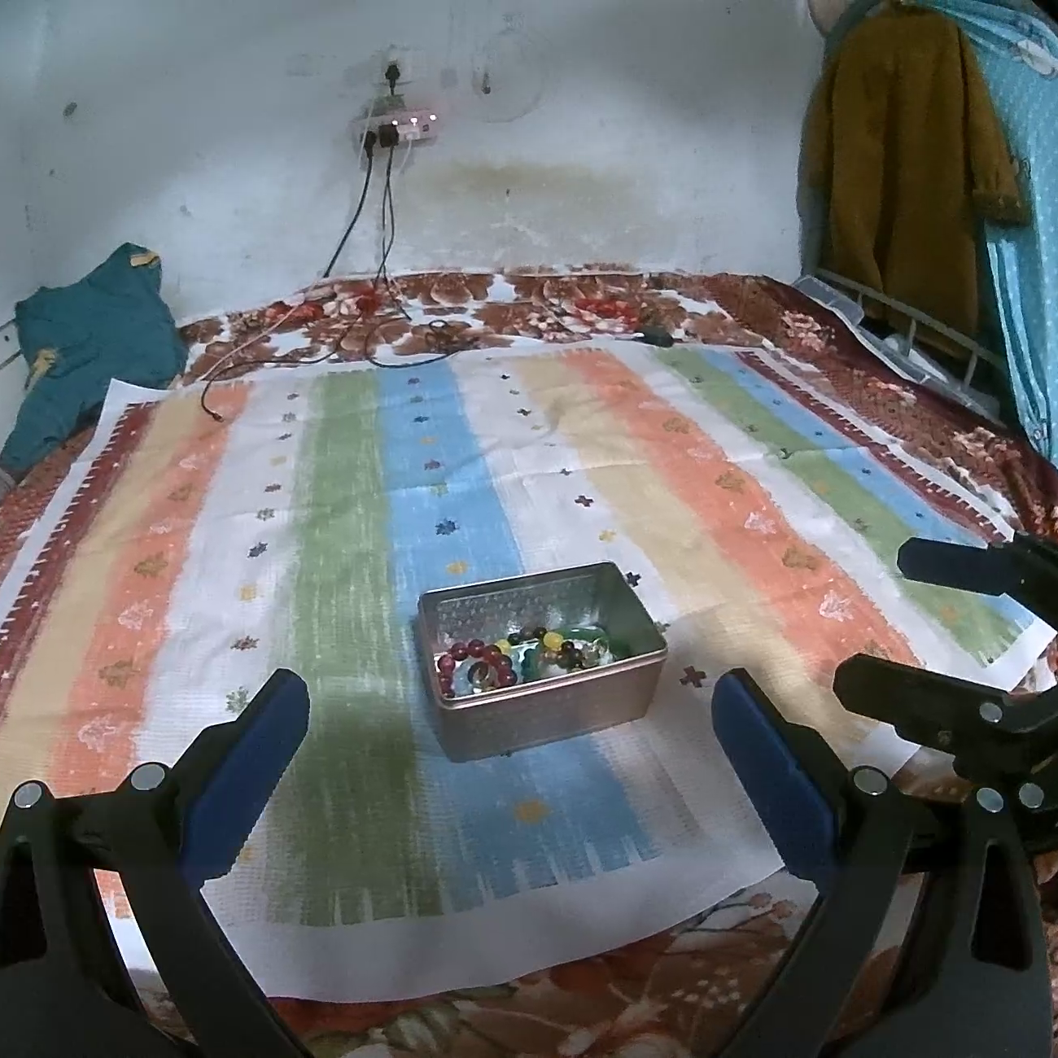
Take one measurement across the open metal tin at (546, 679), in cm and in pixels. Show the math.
Actual size ≈ 11.5 cm
Endpoints: (527, 575), (558, 740)
Size in the image = √((558 - 527)² + (740 - 575)²) = 168 px
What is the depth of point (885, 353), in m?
0.957
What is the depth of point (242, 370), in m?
0.800
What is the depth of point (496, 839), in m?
0.245
